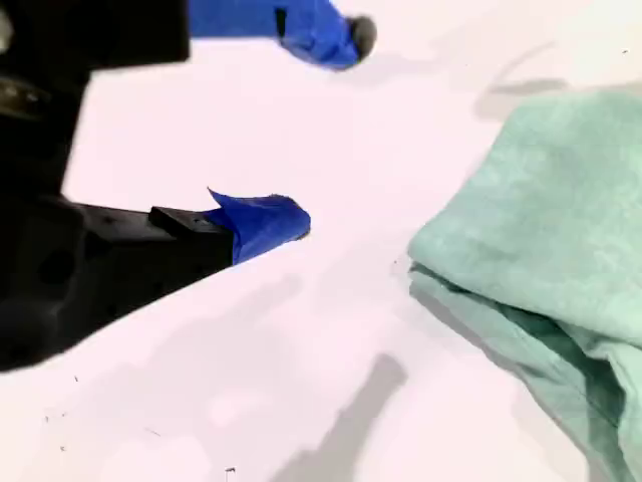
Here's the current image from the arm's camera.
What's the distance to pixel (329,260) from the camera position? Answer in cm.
21.6 cm.
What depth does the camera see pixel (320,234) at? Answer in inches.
9.0 in.
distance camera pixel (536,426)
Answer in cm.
14.2 cm.
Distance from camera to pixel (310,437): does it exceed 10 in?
No.
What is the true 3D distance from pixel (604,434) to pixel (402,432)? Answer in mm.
63 mm.
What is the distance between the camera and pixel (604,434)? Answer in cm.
13.1 cm.
